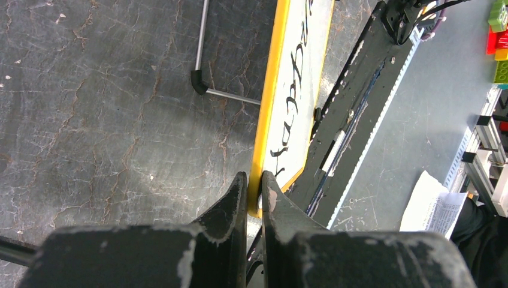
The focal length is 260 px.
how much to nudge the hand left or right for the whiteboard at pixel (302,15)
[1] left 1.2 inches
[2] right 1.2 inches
2
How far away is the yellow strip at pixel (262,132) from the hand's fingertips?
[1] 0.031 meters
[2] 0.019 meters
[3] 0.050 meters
1
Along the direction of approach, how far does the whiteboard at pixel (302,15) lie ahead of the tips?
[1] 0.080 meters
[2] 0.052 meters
1
